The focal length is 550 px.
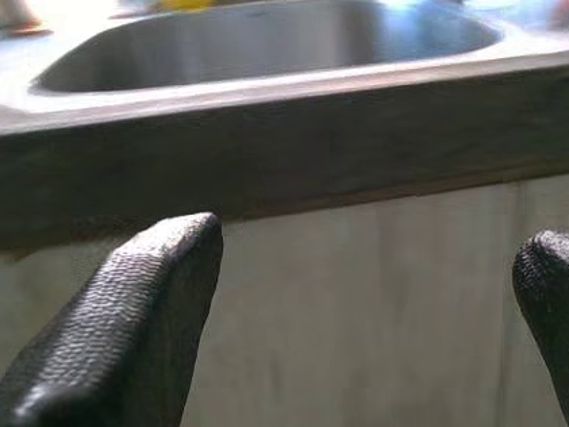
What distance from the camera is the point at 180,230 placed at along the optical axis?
92 mm

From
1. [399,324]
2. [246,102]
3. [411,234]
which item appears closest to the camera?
[246,102]

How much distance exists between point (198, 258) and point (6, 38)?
2.463ft

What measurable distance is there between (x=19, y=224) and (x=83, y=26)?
457mm

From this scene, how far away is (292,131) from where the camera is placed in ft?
1.157

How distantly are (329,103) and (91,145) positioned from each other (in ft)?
0.494

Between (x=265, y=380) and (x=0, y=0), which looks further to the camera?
(x=0, y=0)

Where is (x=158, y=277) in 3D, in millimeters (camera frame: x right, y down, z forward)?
(-17, 9, 75)

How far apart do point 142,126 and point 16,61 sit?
301mm

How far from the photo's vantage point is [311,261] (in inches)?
16.79

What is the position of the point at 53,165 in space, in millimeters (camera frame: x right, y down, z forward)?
(-144, -30, 356)

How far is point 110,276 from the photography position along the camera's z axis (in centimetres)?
7.5

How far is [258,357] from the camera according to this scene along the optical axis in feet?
1.559

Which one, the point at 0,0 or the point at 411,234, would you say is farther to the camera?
the point at 0,0

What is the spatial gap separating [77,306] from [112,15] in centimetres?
78.4

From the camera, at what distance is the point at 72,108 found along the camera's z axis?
0.379 m

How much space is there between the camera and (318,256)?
0.424 metres

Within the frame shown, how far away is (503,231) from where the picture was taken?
1.397ft

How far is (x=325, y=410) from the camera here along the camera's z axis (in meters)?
0.516

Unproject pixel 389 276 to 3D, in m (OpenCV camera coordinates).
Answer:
(0.085, 0.051, 0.440)

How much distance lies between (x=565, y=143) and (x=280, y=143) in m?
0.205

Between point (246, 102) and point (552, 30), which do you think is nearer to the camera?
point (246, 102)

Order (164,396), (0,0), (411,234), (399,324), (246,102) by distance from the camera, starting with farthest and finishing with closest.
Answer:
(0,0), (399,324), (411,234), (246,102), (164,396)
